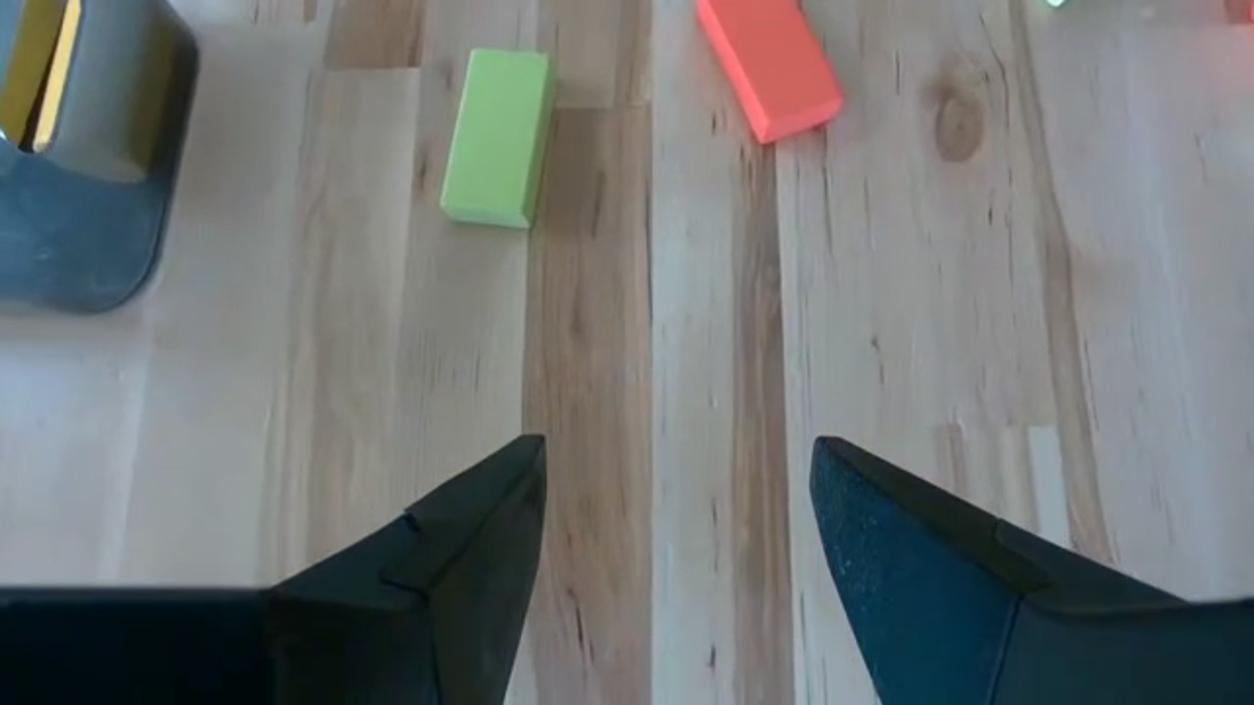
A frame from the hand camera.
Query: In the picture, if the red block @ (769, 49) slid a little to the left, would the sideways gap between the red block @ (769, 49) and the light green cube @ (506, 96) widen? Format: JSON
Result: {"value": "no"}
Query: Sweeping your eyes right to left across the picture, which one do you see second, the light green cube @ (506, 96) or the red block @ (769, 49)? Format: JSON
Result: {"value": "the light green cube"}
